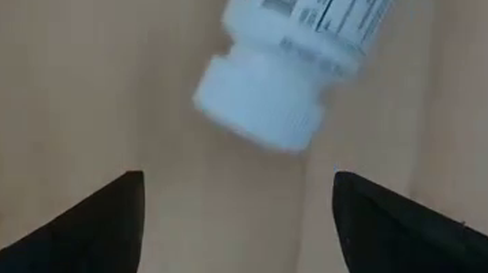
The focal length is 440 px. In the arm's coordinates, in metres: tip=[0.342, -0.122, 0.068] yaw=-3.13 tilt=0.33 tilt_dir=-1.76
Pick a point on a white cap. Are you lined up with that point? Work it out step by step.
White cap: at (254, 96)
Going straight down, the gripper lands at: (218, 160)
Error right in the image ≈ 0.008 m
Error up in the image ≈ 0.025 m
Image right, in the arm's axes = (cos(yaw), sin(yaw)) = (cos(-3.13), sin(-3.13)) = (-1.000, -0.012)
Image up, in the arm's axes = (-sin(yaw), cos(yaw)) = (0.012, -1.000)
Move = error right × image right + error up × image up = 0.008 × (-1.000, -0.012) + 0.025 × (0.012, -1.000) = (-0.008, -0.025) m
New position = tip + move = (0.342, -0.122) + (-0.008, -0.025) = (0.334, -0.147) m
Distance to move = √((-0.008)² + (-0.025)²) = 0.026 m
Lined up (within 0.02 m)? 0.026 ≥ 0.02, so no
